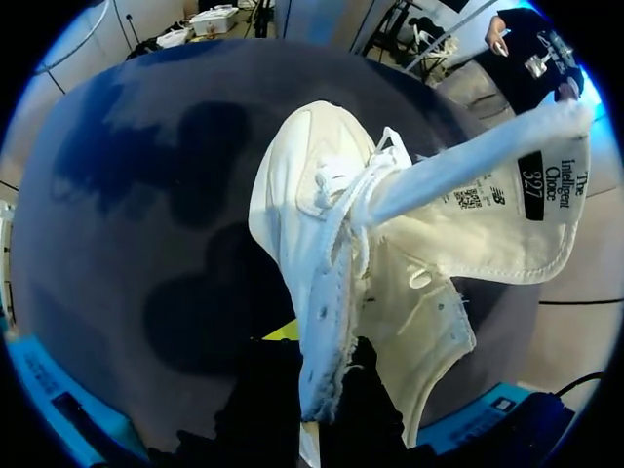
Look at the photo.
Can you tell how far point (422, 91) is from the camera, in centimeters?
27.2 centimeters
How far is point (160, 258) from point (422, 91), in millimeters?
484 millimeters
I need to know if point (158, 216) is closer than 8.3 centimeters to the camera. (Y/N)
N
